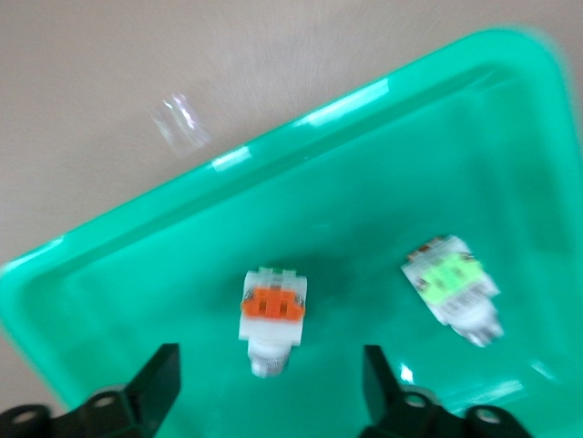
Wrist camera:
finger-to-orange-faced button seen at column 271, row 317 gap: 3.5 cm.
